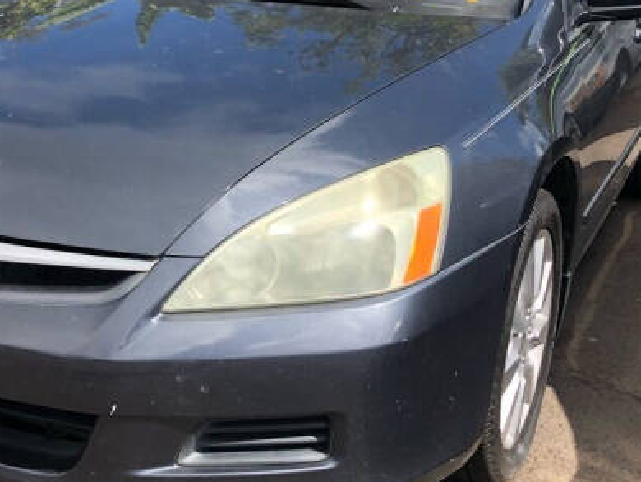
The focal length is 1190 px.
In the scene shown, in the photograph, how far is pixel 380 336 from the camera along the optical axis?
2.24 metres

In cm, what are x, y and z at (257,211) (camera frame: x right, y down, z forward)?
(-12, -6, 228)

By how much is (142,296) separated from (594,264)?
283 centimetres

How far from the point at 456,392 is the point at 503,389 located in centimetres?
29

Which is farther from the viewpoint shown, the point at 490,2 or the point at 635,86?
the point at 635,86

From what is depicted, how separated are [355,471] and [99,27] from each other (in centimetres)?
146

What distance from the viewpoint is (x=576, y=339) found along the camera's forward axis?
3.96 m

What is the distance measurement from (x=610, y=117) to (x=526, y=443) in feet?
3.81

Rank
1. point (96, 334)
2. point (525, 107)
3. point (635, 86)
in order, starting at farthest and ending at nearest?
point (635, 86) > point (525, 107) > point (96, 334)

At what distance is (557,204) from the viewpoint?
3100 millimetres

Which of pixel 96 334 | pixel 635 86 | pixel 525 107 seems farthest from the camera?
pixel 635 86

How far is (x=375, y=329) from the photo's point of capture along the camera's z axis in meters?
2.24

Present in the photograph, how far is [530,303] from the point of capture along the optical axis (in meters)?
2.90

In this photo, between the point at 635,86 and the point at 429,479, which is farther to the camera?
the point at 635,86

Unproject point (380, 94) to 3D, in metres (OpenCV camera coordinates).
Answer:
(0.13, -0.32, 2.65)

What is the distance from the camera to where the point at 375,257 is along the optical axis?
228cm

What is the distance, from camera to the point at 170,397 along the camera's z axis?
2.18m

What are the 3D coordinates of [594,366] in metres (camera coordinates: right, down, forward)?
(0.84, 0.38, 3.76)

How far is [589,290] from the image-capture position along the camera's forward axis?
4.41 m

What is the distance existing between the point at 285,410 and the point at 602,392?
163 centimetres

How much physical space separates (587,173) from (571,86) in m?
0.31

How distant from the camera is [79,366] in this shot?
2156 millimetres
